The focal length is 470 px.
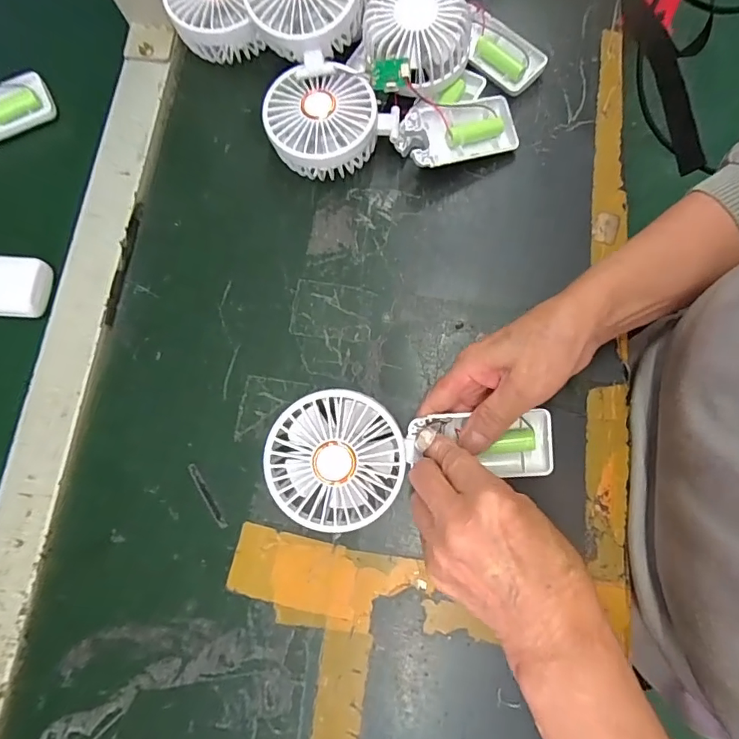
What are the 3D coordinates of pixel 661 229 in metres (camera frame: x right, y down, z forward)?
(0.194, -0.093, 0.294)

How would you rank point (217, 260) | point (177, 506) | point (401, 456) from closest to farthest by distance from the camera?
1. point (401, 456)
2. point (177, 506)
3. point (217, 260)

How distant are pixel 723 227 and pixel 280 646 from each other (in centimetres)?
39.9

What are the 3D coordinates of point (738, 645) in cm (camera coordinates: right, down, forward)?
(17.2, 12.8, 21.1)

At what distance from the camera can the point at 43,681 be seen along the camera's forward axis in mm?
341

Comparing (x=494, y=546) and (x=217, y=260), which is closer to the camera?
(x=494, y=546)

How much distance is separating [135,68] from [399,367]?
0.348m

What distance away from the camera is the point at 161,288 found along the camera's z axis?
15.42 inches

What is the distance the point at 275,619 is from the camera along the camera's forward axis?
0.335 m

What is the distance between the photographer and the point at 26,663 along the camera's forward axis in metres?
0.343

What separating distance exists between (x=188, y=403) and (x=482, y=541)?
24.2 centimetres

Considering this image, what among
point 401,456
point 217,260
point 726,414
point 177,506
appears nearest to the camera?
point 726,414

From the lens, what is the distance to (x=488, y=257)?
0.375m

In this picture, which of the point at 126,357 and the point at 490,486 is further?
the point at 126,357

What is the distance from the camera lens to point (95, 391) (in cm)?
37.5

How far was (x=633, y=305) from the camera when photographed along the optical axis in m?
0.291

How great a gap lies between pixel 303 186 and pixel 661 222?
27.6 cm

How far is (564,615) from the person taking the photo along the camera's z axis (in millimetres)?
230

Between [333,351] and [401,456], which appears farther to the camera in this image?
[333,351]

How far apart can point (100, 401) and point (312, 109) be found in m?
0.271

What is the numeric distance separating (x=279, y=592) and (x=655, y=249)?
337 mm

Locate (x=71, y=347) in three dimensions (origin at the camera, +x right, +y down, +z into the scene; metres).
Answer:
(-0.220, -0.018, 0.376)

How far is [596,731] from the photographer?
215 mm
